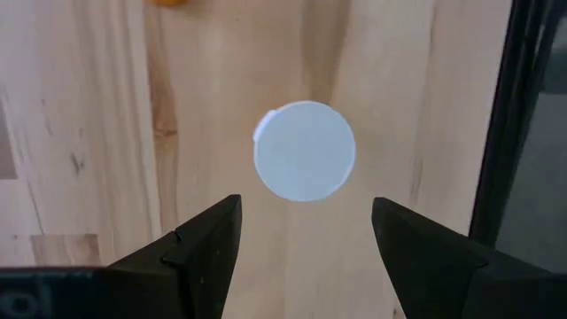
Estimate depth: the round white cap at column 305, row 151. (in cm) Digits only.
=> 12.5
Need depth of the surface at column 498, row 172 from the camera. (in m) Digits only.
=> 0.205
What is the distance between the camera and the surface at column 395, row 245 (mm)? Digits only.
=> 90
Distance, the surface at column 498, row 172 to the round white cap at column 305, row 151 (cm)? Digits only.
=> 16.6
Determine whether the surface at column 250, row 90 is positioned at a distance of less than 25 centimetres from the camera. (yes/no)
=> Yes
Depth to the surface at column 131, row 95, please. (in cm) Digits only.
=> 17.5
